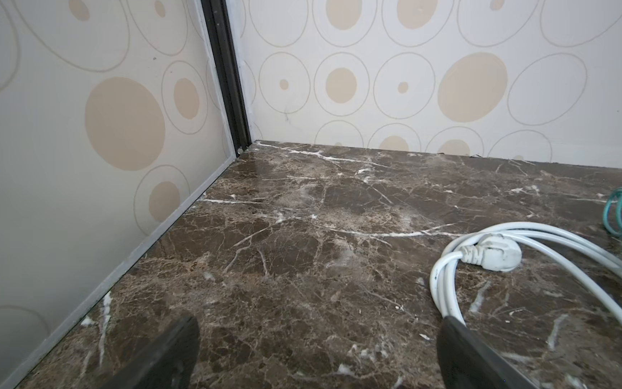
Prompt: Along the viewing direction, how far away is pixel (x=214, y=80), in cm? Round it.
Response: 46

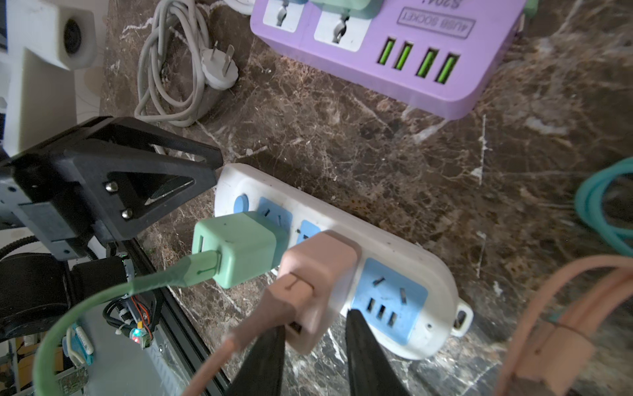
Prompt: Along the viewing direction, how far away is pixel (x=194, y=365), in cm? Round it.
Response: 28

